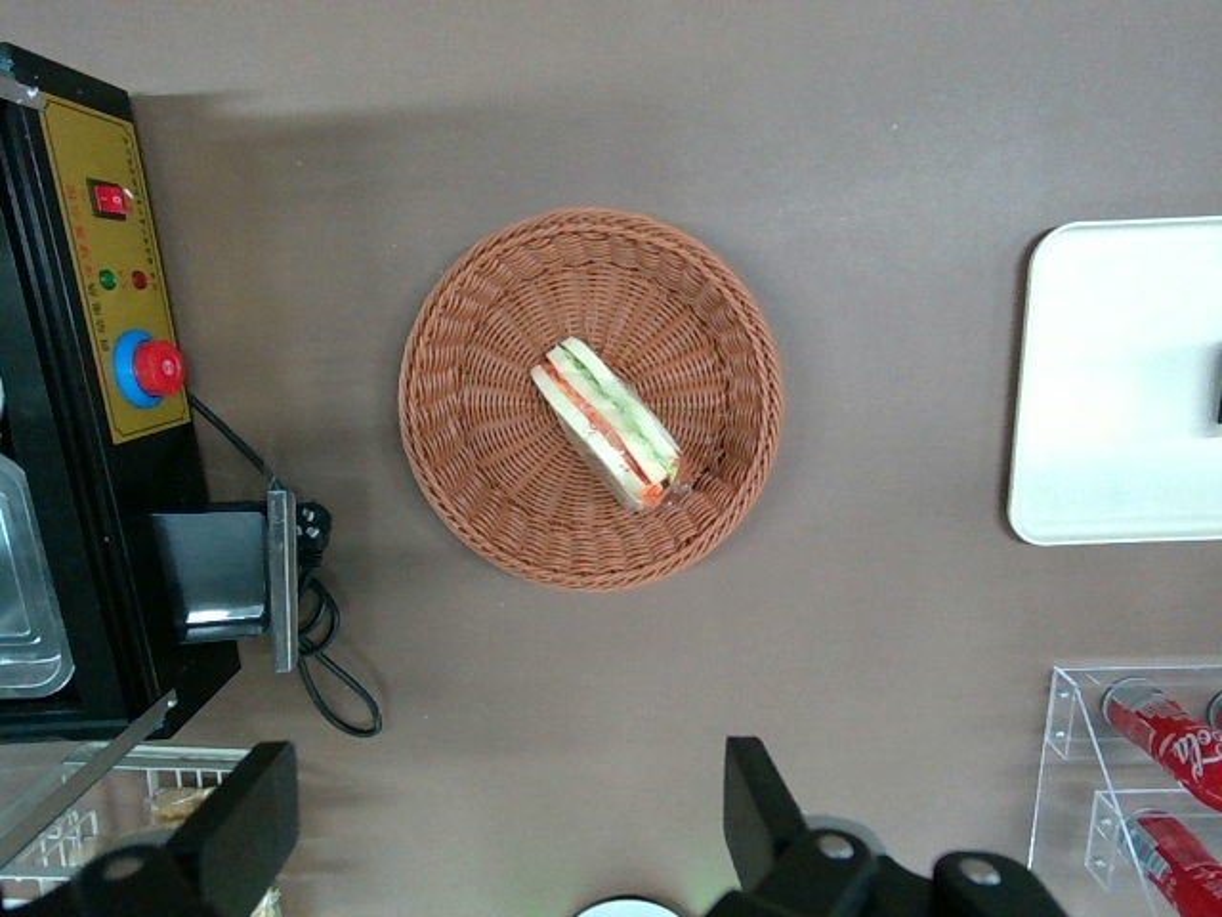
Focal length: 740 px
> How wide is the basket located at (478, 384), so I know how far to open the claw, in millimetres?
about 291 millimetres
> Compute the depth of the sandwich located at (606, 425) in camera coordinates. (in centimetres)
about 52.7 centimetres
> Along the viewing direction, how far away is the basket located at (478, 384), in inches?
about 23.7 inches
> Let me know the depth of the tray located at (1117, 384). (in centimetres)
about 60.3 centimetres
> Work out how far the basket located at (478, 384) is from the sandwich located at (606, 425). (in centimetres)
about 13.5 centimetres
